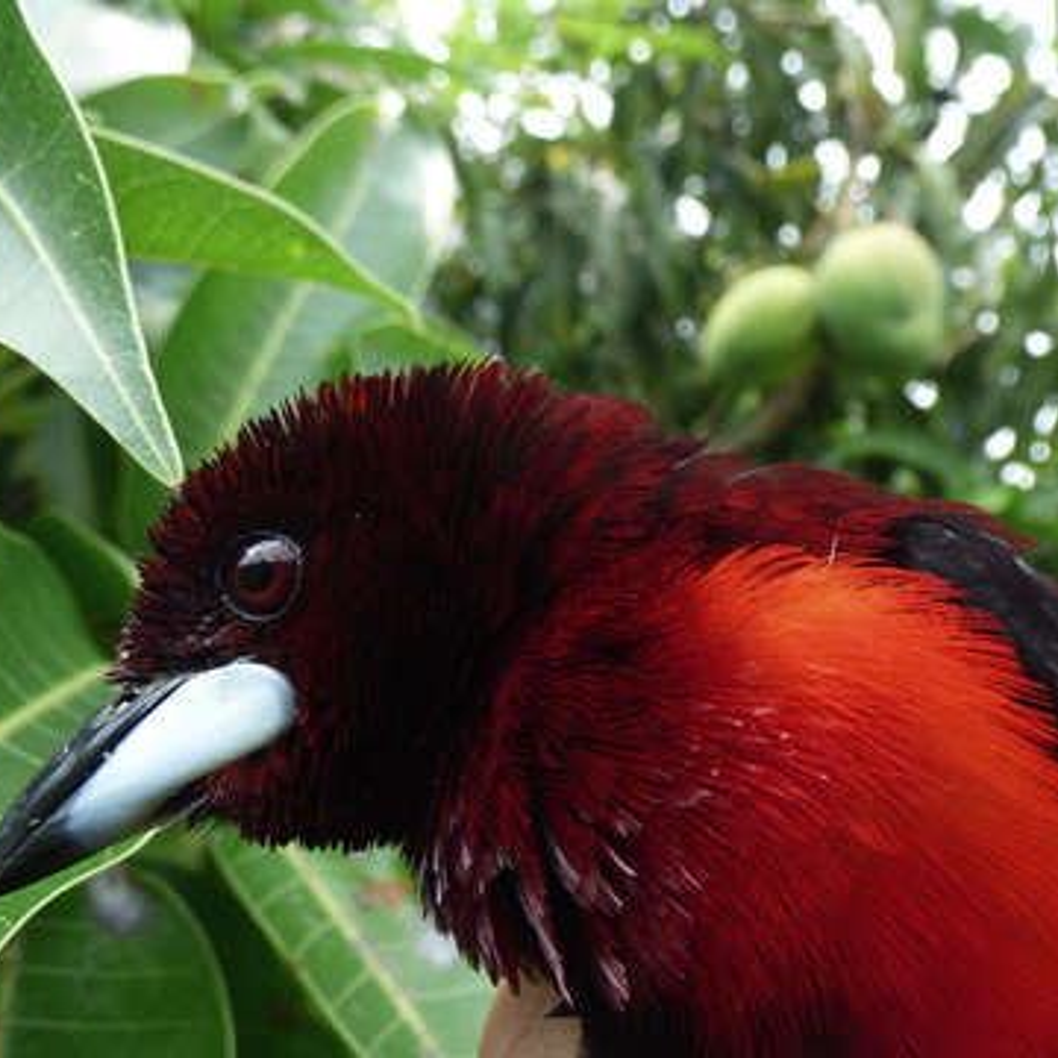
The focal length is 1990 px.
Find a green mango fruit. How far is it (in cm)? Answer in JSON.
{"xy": [883, 301], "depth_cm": 113.3}
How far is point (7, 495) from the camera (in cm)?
75.8
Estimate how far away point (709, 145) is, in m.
1.35
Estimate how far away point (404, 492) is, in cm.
58.8
